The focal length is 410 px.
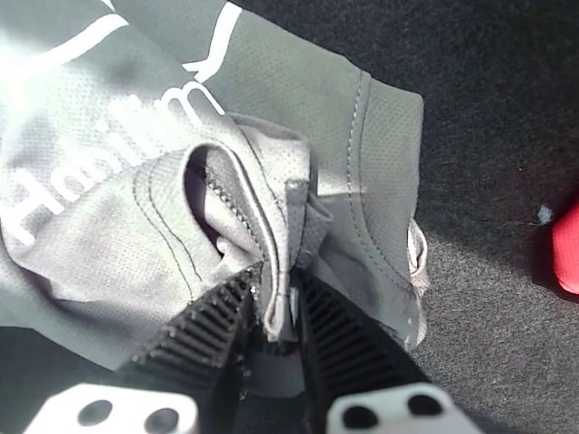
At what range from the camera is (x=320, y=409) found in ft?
0.256

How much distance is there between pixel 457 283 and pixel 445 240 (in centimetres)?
2.5

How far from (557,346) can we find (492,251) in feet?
0.238

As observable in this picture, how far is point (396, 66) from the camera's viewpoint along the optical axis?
14.8cm

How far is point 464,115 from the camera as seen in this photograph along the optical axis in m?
0.155

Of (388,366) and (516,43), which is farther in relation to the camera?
(516,43)

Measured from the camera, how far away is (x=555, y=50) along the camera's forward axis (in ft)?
0.466

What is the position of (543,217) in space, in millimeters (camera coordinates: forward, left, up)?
(173, -108, -3)

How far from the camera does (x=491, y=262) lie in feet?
0.609

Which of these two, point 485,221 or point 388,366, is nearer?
point 388,366

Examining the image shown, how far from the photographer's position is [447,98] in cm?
15.2

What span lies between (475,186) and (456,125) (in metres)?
0.028

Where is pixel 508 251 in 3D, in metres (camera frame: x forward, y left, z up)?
(0.182, -0.099, -0.018)

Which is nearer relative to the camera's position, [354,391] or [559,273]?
[354,391]

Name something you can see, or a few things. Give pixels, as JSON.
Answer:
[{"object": "grey shirt", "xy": [182, 181]}]

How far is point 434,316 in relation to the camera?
0.666ft

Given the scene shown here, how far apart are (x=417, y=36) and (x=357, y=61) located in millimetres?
22

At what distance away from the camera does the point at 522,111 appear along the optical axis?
153 millimetres
